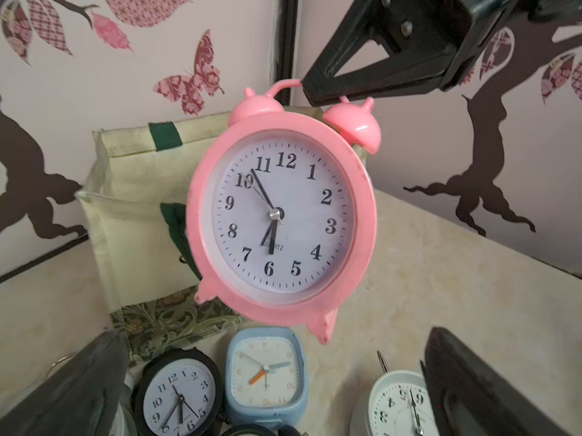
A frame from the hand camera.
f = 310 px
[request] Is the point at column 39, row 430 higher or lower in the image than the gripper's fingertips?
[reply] lower
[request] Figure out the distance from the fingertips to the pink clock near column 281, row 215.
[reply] 2.9 inches
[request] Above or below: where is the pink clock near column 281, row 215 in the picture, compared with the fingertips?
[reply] above
